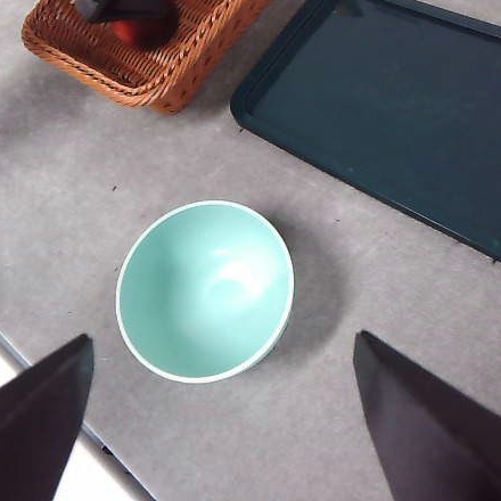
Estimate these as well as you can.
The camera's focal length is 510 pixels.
Q1. How far in front of the tool tip does the teal bowl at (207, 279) sit along the tool axis, ignoring sideways offset? Roughly is fine.
A1. 9 in.

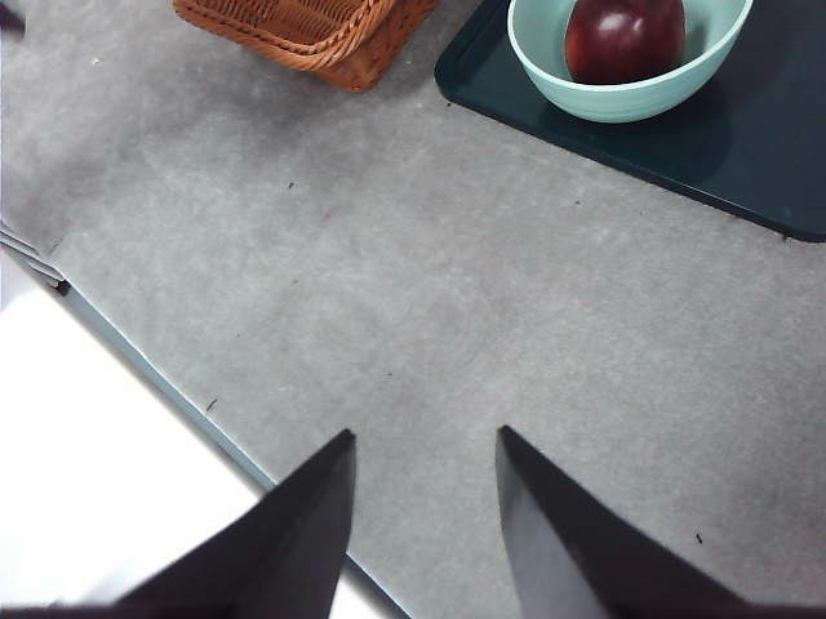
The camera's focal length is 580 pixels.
Q2. How far in front of the tool tip does the basket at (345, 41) sit along the tool axis, ignoring sideways offset? Roughly is fine.
A2. 11 in.

